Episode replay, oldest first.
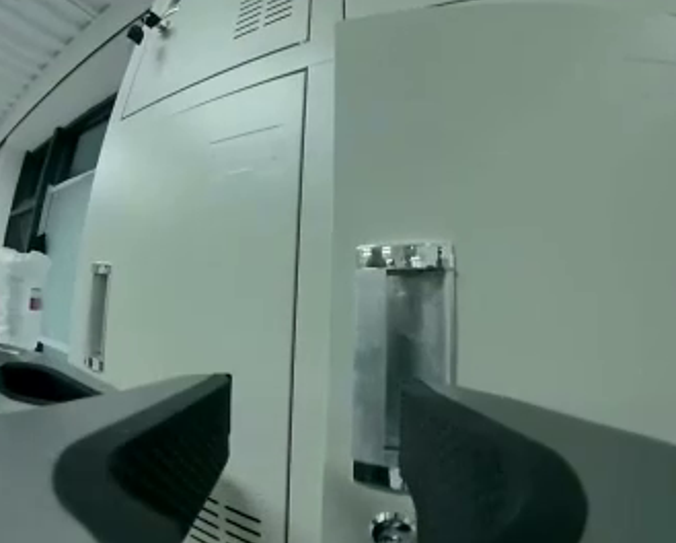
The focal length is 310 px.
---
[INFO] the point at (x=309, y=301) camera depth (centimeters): 18.0
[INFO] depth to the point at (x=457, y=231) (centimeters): 14.4
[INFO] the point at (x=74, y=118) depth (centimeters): 186.1
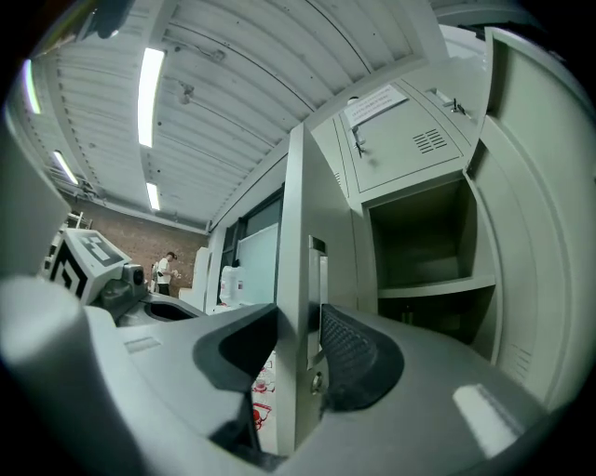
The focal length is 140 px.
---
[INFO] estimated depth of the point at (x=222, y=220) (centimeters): 335.5
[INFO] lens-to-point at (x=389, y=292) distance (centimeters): 28.0
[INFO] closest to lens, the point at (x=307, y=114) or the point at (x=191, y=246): point at (x=307, y=114)
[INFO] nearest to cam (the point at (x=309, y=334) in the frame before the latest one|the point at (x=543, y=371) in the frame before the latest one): point at (x=543, y=371) in the frame before the latest one
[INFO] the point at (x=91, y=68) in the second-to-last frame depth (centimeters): 142.7
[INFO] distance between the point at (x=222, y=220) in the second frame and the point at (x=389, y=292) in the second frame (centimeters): 383.9
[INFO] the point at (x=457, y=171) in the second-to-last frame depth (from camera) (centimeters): 14.7
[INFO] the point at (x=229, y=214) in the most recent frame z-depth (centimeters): 305.1
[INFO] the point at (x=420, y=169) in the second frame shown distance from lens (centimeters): 23.1
